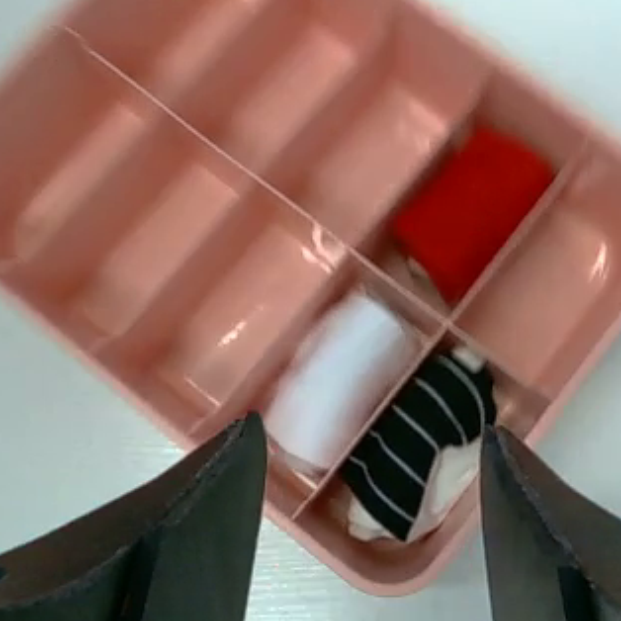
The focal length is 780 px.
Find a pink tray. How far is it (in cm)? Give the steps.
Position in the image: (182, 173)
Endpoints: (45, 30), (557, 409)
Size in pixels = √((557 - 45)² + (409 - 30)²) = 637 px
True size ≈ 29.3 cm
Distance = focal length × true size / size in pixels = 780 × 29.3 / 637 = 35.9 cm
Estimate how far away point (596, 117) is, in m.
0.440
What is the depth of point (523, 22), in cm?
44.7
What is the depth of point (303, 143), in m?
0.379
